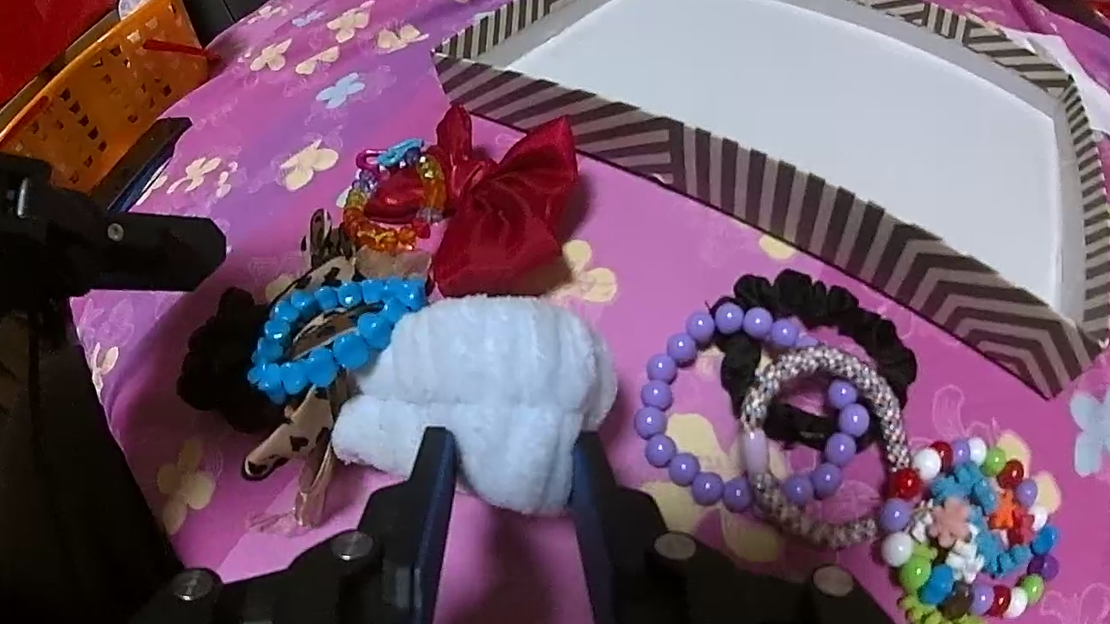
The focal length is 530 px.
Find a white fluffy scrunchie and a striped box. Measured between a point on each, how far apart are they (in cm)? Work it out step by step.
White fluffy scrunchie: at (511, 375), depth: about 12.5 cm
Striped box: at (631, 141), depth: about 20.0 cm
Difference in the image plane: about 9.7 cm
Depth difference = 20.0 - 12.5 = 7.5 cm
Straight-line distance = sqrt(difference in the image plane^2 + depth difference^2) = sqrt(9.7^2 + 7.5^2) = 12.3 cm
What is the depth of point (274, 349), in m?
0.156
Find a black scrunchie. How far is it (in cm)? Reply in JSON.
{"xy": [789, 297], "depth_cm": 15.3}
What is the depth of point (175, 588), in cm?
6.3
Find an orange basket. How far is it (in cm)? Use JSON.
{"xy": [113, 91], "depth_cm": 38.8}
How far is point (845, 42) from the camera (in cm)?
24.6
